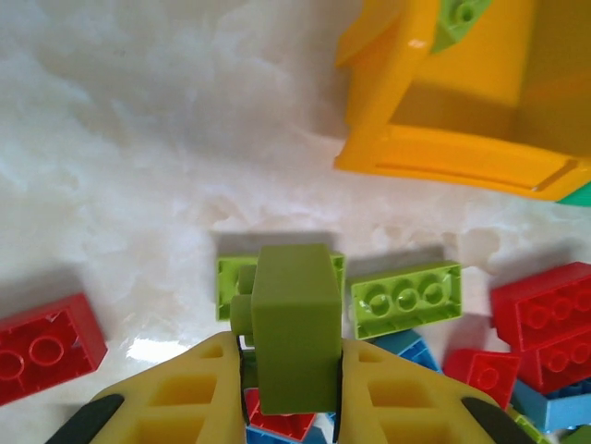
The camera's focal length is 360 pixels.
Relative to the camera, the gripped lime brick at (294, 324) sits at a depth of 77 mm.
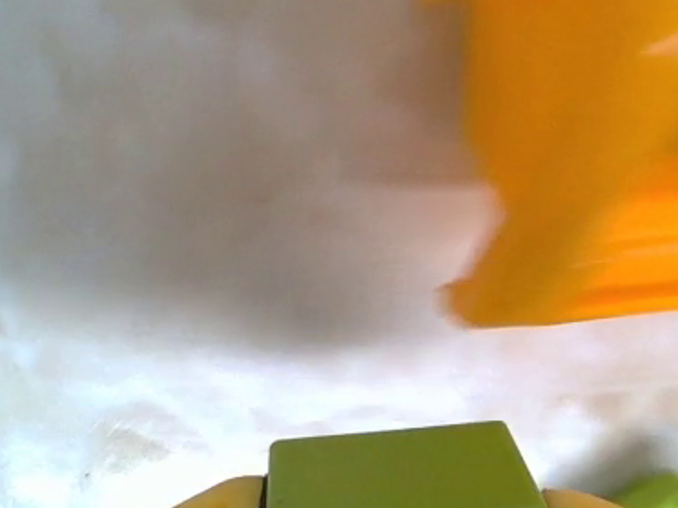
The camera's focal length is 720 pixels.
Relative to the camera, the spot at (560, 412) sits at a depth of 148 mm.
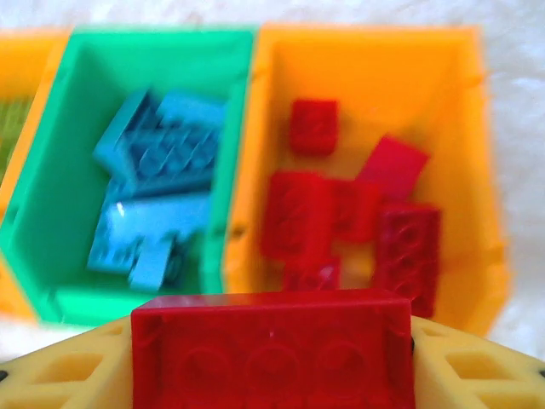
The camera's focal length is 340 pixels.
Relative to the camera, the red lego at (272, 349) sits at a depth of 67 mm.
